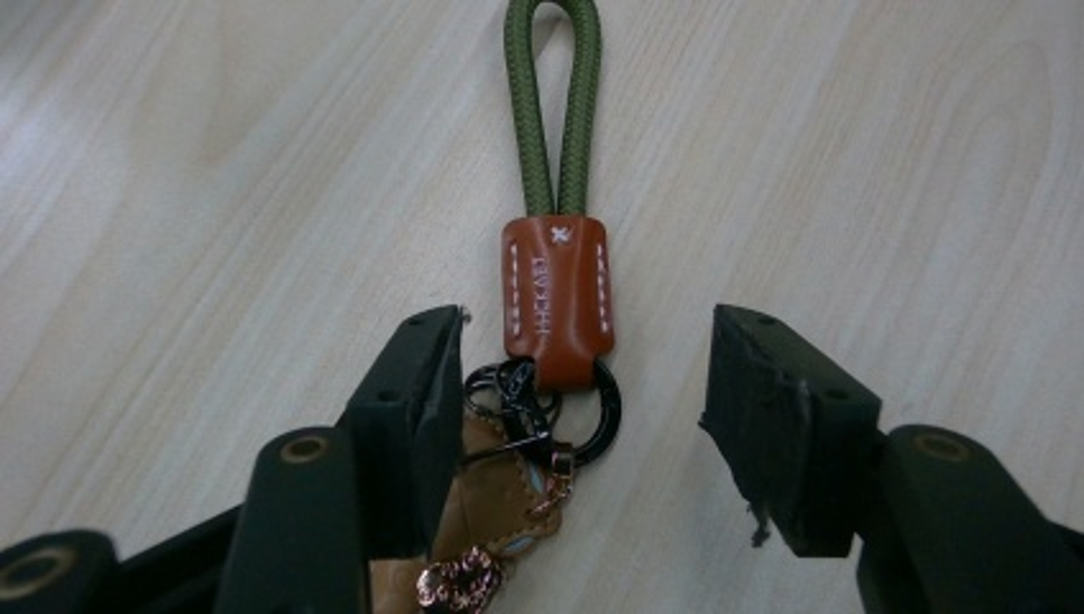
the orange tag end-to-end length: 1.5 in
